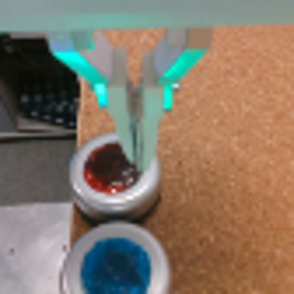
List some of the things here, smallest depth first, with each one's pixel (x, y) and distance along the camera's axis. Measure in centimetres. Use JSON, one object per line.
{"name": "silver cup", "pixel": [159, 281], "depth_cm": 22.0}
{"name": "silver cup", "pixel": [131, 204], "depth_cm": 25.2}
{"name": "black keyboard", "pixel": [50, 96], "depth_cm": 164.6}

